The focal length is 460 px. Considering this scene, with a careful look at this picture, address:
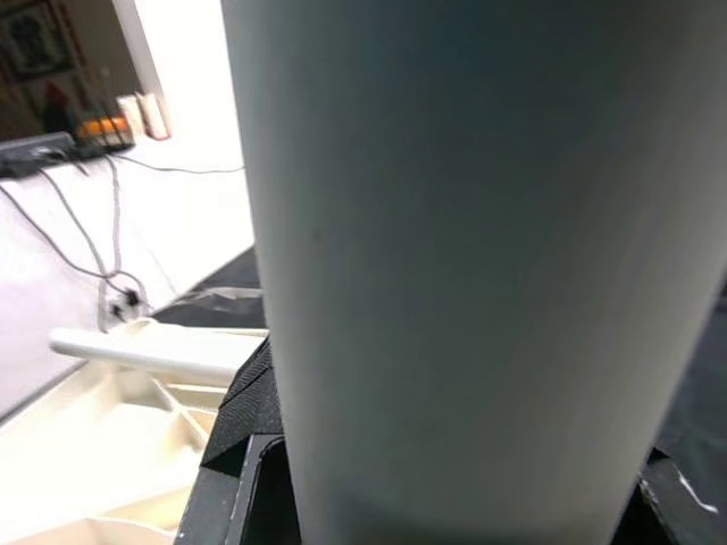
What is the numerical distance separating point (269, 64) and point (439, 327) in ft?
0.09

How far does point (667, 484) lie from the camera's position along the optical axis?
2.46 inches

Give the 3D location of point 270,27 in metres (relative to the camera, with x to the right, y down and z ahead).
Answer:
(-0.008, -0.020, 0.038)

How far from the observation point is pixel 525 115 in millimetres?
35

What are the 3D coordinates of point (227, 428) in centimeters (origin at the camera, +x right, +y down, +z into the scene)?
(-2.0, 2.4, 6.8)

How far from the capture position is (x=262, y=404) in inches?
2.76

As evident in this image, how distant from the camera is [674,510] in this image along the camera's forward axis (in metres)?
0.06

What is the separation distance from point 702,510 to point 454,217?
5.5 centimetres

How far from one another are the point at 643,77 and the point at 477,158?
1.3 cm

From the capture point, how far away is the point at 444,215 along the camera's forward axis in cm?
3.9

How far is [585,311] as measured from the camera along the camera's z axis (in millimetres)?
42

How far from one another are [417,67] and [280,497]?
0.189ft

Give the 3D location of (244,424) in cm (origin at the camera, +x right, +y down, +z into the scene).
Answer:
(-1.8, 2.3, 6.7)

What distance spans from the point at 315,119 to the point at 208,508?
5.0cm

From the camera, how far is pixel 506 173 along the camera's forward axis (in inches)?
1.46

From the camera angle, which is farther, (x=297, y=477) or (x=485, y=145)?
(x=297, y=477)

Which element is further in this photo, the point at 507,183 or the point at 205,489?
the point at 205,489

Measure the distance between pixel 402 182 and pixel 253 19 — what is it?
19 millimetres

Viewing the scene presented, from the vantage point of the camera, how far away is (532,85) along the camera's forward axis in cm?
3.5

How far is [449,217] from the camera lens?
0.129ft
